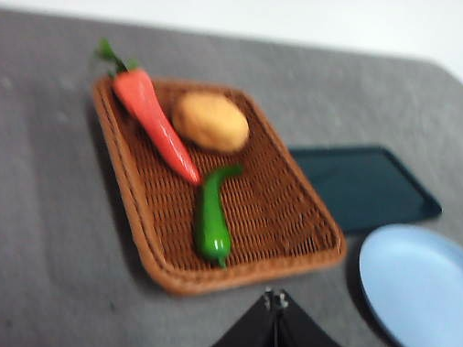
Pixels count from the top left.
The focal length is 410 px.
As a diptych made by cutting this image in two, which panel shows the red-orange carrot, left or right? left
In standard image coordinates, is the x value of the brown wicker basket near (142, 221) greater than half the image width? no
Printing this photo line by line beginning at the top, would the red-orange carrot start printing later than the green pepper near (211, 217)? no
